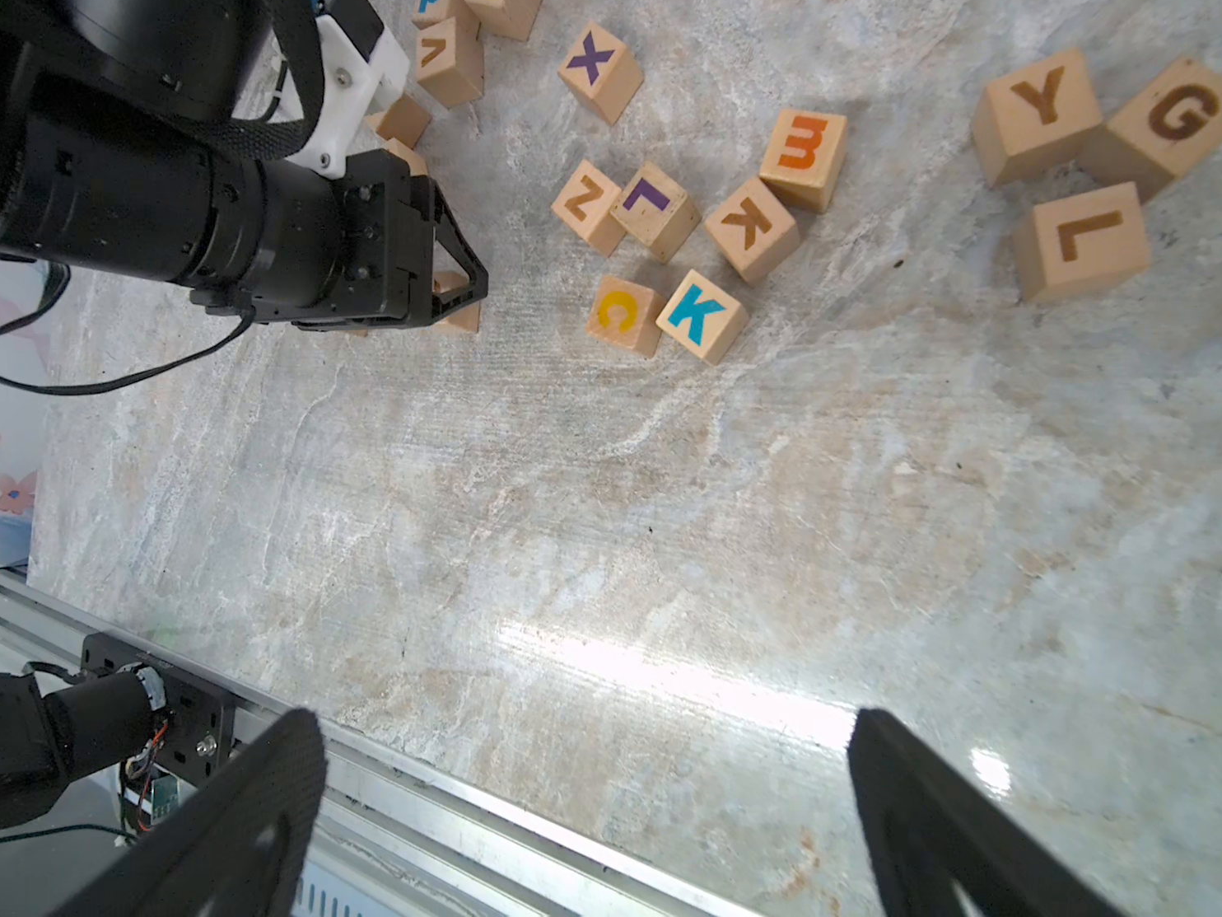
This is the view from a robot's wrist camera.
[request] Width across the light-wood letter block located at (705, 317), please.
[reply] 35 mm
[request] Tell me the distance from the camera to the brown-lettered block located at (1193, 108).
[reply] 191 mm
